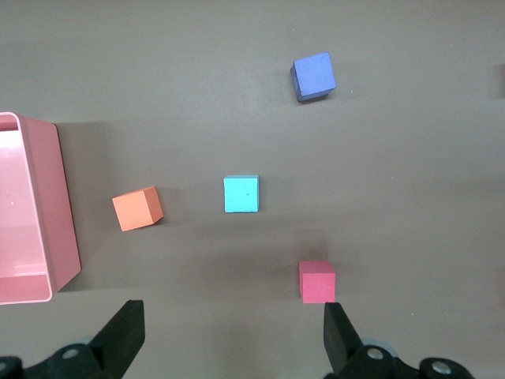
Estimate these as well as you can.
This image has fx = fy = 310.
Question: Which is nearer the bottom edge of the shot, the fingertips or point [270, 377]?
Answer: point [270, 377]

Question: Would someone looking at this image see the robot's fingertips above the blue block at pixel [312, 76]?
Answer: no

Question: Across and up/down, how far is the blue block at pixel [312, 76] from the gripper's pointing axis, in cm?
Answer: right: 10.5 cm, up: 22.3 cm

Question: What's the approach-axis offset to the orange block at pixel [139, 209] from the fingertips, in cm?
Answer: 37.5 cm

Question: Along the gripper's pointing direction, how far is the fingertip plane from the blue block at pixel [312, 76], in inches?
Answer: 14.2 in

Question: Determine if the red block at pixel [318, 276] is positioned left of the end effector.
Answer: no

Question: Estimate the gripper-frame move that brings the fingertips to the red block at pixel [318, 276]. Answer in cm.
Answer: right: 12.4 cm, down: 12.3 cm, forward: 37.9 cm

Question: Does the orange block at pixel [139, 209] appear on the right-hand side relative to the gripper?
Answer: no

